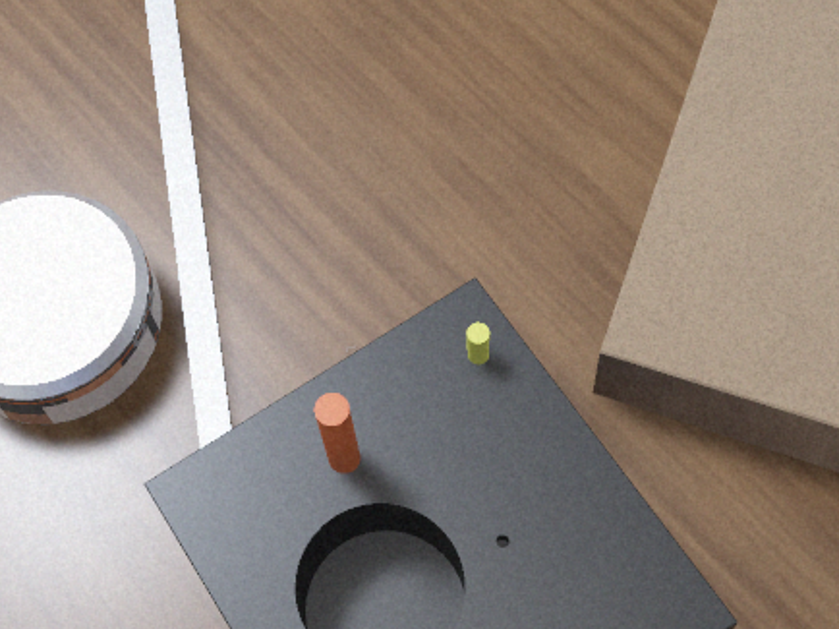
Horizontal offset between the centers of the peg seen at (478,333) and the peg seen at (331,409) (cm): 5.7 centimeters
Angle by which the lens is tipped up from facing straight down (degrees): 23 degrees
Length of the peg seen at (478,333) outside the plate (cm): 1.8 centimeters
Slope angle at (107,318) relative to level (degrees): 0 degrees
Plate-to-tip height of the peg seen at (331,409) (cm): 4.7 centimeters
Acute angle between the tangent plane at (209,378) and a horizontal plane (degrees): 0 degrees
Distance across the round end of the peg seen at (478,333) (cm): 0.7 centimeters
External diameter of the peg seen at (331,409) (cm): 1.1 centimeters
